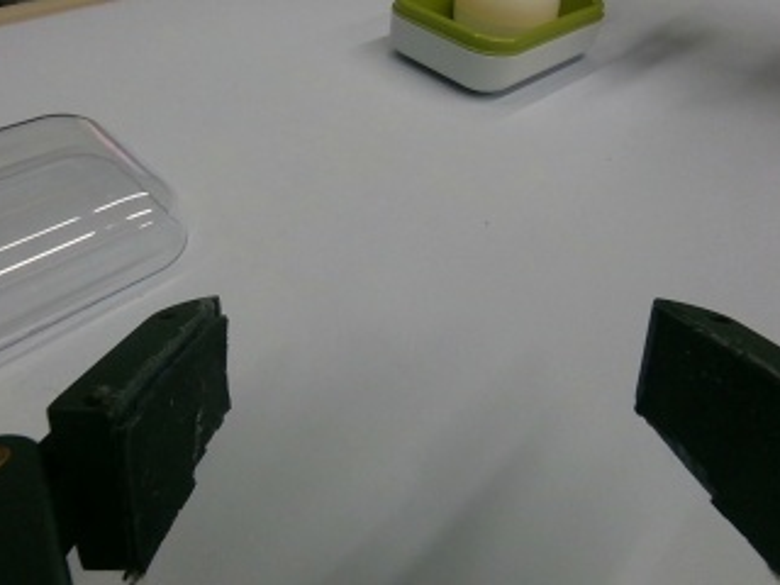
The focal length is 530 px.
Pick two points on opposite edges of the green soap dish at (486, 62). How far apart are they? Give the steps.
True span ~ 12.8 cm
Opposite edges: (393, 46), (588, 46)
Span in pixels = 588 - 393 = 195 px
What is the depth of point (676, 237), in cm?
24.9
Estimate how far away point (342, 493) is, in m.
0.157
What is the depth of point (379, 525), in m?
0.152
